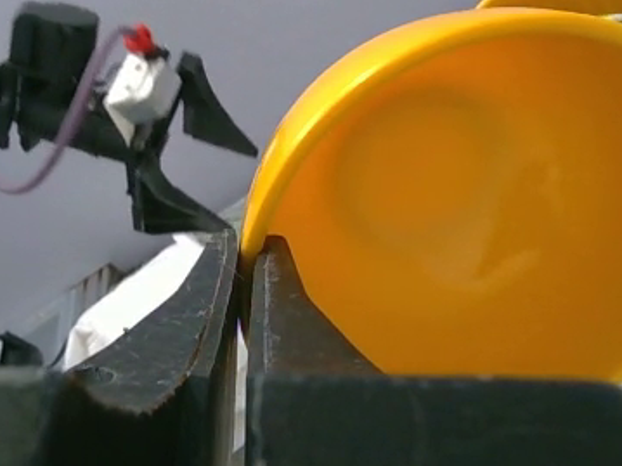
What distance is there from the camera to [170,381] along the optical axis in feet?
0.235

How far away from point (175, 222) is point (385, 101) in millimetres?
453

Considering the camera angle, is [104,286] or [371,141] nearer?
[371,141]

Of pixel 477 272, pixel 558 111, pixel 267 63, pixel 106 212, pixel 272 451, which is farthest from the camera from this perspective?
pixel 106 212

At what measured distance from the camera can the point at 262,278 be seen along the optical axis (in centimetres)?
11.3

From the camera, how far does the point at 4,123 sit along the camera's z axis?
566 mm

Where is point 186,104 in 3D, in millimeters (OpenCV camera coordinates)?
(-116, -119, 617)

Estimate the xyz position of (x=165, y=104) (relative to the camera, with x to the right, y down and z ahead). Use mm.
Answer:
(-116, -102, 529)

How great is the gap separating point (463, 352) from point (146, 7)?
0.772 meters

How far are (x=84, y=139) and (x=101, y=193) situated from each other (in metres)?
0.438

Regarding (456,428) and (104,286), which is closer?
(456,428)

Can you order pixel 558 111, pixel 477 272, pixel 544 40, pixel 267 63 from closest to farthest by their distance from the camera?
1. pixel 544 40
2. pixel 558 111
3. pixel 477 272
4. pixel 267 63

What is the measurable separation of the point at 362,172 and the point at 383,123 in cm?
1.4

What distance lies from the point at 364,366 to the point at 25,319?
3.674 feet

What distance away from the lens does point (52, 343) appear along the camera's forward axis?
100.1cm

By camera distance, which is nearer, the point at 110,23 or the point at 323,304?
the point at 323,304

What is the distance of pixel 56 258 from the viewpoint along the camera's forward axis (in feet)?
3.415

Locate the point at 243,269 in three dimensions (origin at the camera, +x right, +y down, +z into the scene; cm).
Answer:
(-1.2, 0.6, 12.6)

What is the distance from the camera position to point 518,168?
0.177m

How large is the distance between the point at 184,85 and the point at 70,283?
0.579 metres

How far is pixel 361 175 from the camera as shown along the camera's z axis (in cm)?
17.9

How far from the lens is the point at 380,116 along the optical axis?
0.562 ft

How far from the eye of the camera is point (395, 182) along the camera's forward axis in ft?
0.595
